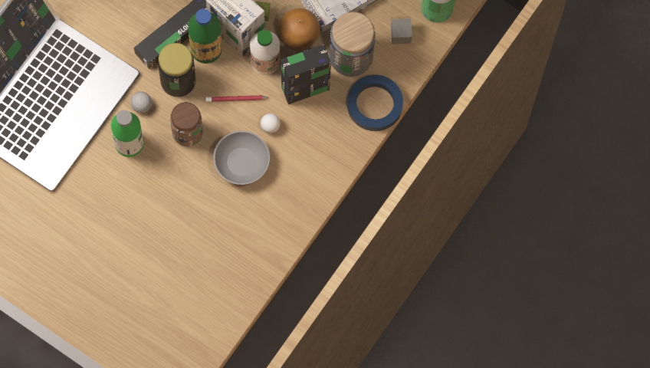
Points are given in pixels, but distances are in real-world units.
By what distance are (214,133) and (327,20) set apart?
0.325 meters

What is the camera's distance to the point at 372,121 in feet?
16.214

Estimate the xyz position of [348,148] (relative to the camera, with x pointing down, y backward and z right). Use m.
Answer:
(-0.072, -4.950, 0.047)

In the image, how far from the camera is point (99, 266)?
191.86 inches

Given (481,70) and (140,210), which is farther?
(140,210)

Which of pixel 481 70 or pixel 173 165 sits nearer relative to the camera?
pixel 481 70

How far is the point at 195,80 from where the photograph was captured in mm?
4957

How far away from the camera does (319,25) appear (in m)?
4.969

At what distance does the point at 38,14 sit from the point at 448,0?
81.9 centimetres

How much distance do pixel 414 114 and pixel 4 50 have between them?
1186 mm

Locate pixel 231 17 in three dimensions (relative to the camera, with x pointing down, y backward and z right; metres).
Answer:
(-0.329, -4.865, -0.184)

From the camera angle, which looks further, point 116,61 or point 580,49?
point 580,49

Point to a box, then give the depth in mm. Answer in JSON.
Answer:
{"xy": [306, 74], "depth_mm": 4834}

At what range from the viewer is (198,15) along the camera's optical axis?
481.9cm

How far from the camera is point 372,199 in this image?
5660 mm

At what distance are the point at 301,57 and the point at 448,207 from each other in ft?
1.924

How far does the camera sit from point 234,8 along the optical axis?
487.1 cm

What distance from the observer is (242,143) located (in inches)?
194.50

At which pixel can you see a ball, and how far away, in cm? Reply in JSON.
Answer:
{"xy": [141, 102], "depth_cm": 492.6}
